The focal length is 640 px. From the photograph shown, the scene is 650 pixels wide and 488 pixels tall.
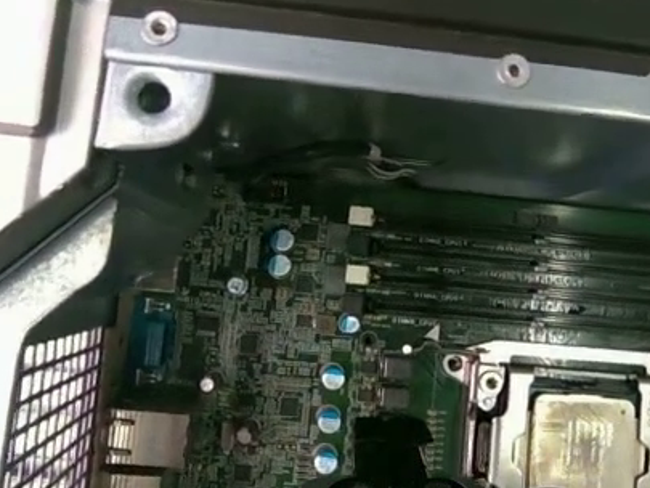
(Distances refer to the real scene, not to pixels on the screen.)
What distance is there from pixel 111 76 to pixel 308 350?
0.528ft

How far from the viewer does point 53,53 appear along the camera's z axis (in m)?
0.085

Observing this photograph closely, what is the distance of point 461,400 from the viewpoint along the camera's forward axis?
23.5 cm

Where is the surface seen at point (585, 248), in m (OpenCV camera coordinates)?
(0.099, 0.001, 0.238)

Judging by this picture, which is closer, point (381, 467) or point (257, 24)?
point (257, 24)

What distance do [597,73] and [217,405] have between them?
182 mm

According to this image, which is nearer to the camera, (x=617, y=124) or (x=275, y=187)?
(x=617, y=124)

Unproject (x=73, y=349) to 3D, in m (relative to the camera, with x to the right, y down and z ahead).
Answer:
(-0.066, 0.028, 0.172)

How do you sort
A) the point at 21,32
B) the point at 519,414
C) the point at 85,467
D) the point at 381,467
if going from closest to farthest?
1. the point at 21,32
2. the point at 381,467
3. the point at 85,467
4. the point at 519,414

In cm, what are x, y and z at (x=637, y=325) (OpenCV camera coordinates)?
(11.8, 3.1, 23.8)

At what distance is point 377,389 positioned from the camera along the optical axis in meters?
0.232

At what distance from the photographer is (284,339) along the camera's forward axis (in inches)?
9.19

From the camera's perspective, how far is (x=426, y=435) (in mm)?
143

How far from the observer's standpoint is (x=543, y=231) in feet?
0.781

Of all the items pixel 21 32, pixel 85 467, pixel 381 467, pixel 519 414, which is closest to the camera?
pixel 21 32

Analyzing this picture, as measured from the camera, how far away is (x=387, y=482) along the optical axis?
0.402ft

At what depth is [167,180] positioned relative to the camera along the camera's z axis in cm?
13.2

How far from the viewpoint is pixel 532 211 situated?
23.8 centimetres

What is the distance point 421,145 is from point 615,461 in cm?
13.9

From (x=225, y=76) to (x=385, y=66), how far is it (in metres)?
0.022

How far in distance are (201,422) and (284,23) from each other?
0.578 ft

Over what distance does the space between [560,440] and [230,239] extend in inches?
5.46
